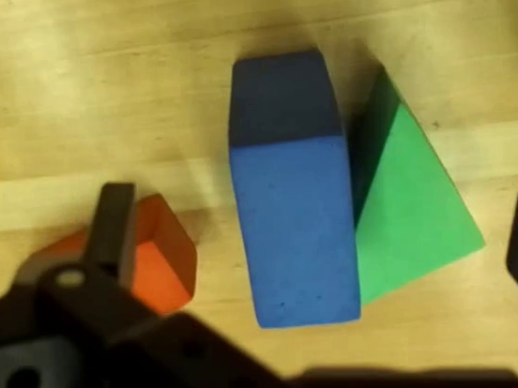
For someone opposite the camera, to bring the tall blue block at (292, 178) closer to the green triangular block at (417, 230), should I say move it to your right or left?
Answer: left
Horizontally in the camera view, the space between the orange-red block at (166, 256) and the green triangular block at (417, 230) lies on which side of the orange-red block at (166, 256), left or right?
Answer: right
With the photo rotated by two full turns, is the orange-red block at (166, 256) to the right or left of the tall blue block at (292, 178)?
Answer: left
